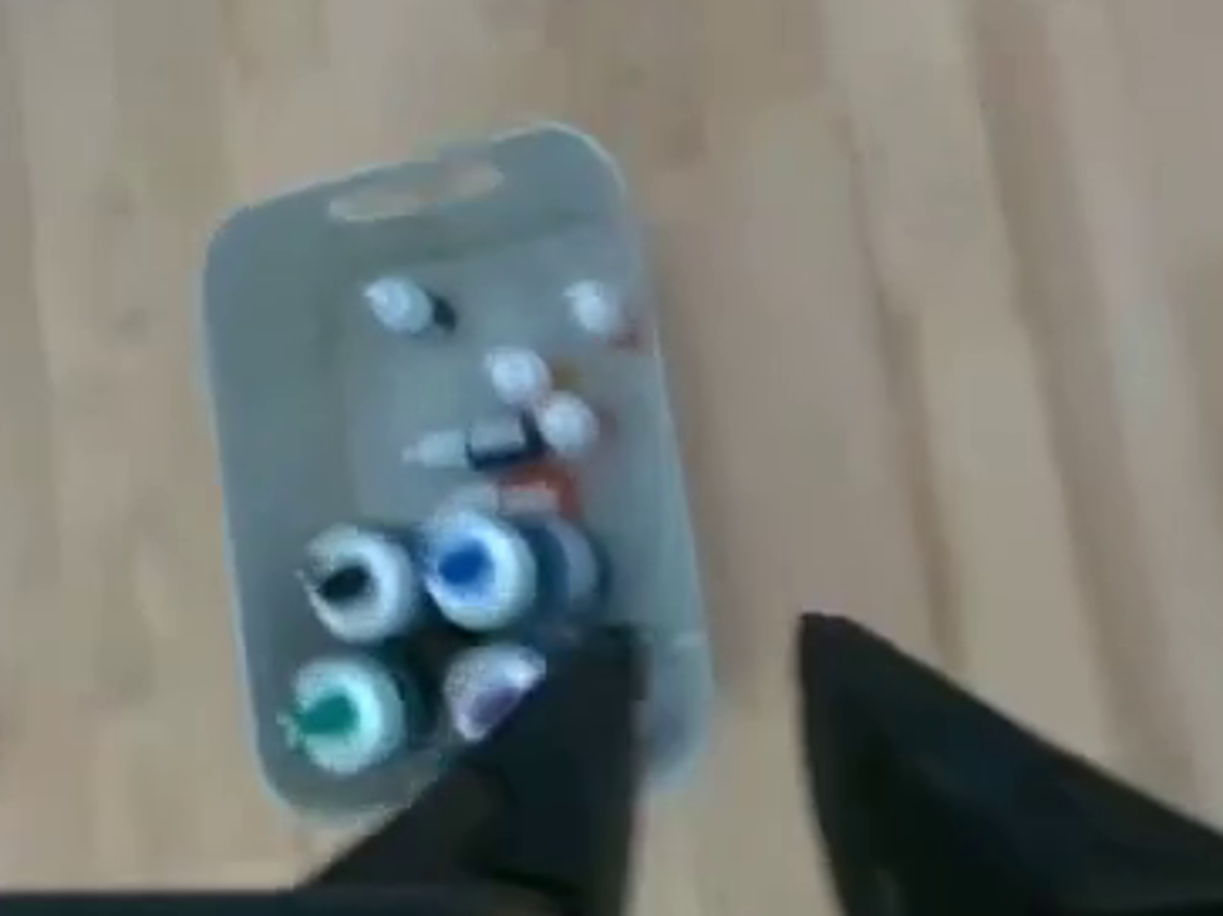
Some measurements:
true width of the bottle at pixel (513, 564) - 3 centimeters
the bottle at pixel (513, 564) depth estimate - 29 centimeters
